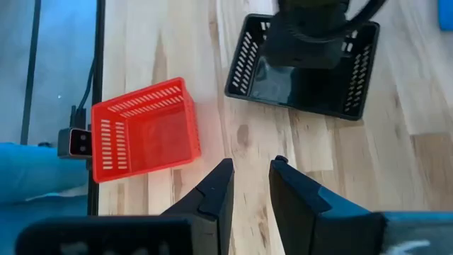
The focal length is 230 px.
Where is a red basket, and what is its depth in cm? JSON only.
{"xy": [144, 122], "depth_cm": 37.0}
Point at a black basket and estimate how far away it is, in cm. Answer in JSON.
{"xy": [321, 91], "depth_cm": 29.8}
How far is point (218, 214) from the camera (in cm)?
5.9
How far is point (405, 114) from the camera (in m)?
0.267
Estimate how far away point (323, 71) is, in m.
0.302
